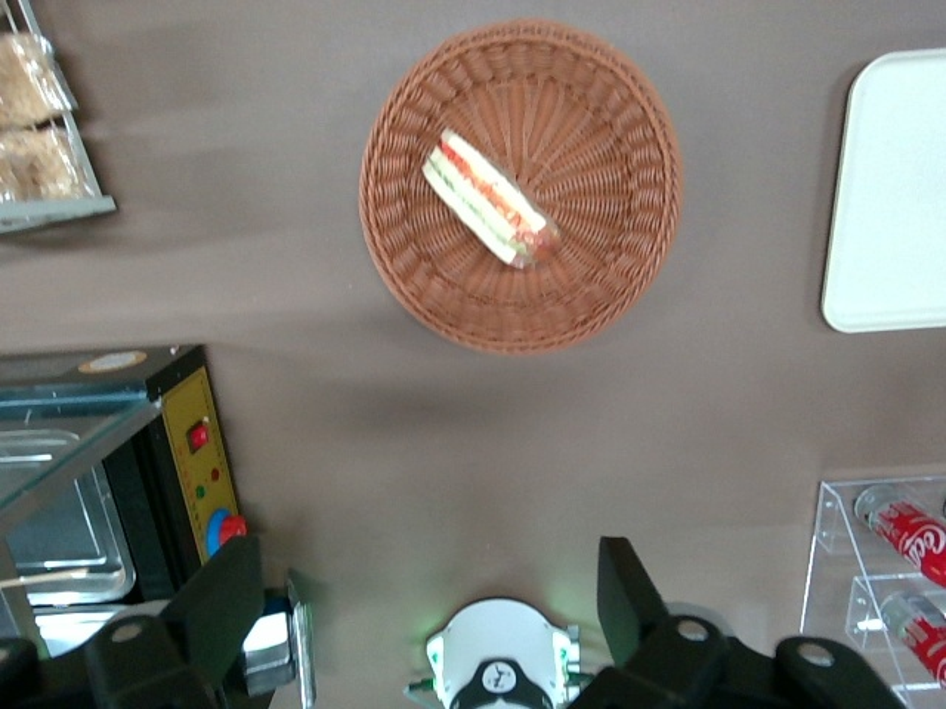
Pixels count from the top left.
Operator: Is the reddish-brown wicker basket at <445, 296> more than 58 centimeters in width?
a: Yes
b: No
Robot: b
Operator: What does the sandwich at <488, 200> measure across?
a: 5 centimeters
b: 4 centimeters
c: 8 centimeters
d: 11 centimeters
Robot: a
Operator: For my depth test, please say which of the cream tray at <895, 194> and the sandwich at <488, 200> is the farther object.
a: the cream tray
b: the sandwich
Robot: a
